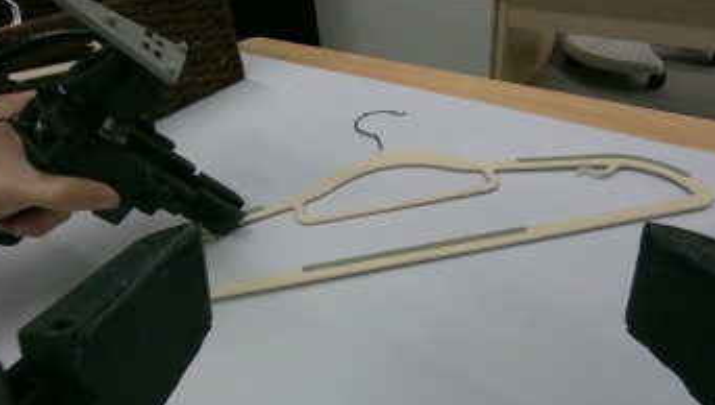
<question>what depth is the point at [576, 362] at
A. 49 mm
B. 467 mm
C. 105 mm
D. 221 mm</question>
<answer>D</answer>
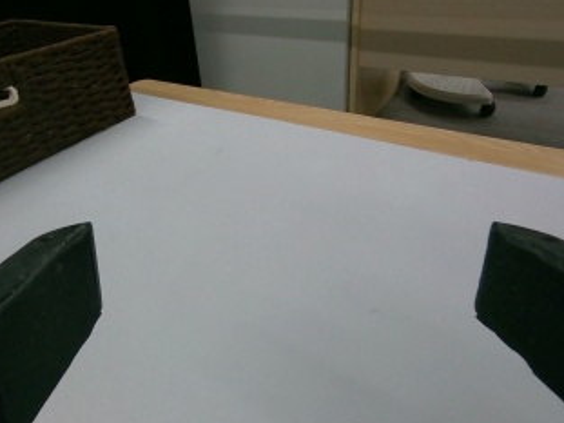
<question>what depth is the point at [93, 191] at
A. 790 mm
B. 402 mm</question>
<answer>B</answer>
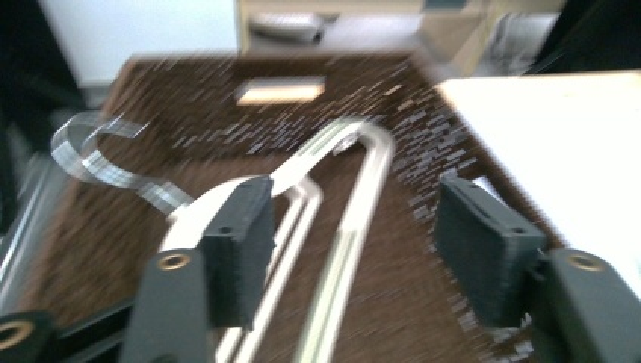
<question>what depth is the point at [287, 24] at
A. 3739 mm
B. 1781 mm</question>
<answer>B</answer>
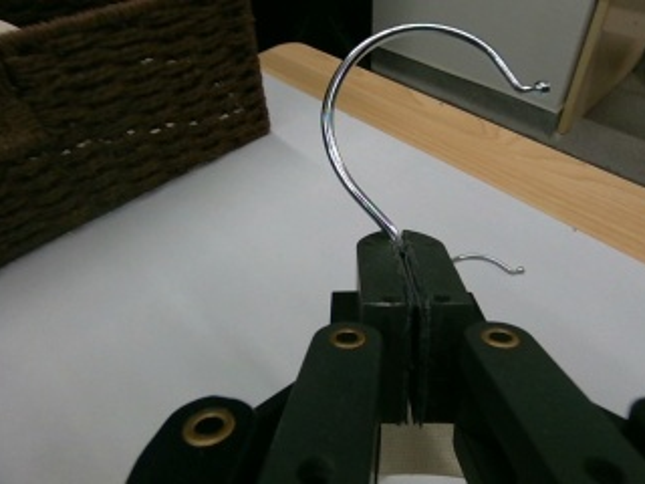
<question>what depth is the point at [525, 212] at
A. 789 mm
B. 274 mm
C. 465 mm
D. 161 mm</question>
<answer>B</answer>
